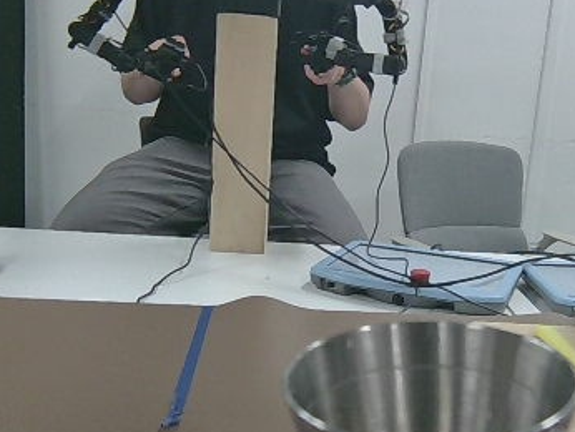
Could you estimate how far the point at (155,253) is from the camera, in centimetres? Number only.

132

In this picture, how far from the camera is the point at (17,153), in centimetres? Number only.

245

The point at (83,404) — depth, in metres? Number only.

0.53

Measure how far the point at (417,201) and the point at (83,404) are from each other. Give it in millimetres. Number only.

1737

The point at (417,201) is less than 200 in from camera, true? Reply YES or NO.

YES

